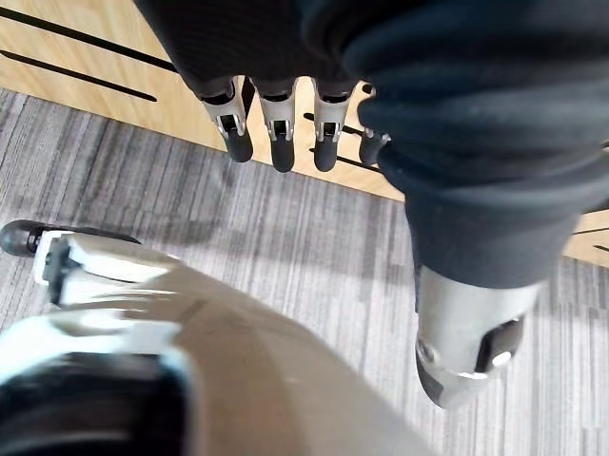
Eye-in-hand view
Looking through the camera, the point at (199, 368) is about 12.9 cm away.
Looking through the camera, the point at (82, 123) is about 52.2 cm away.
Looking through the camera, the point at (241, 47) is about 7.4 cm away.
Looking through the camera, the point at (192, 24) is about 6.8 cm away.
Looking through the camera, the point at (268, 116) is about 15.4 cm away.
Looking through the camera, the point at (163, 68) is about 34.4 cm away.
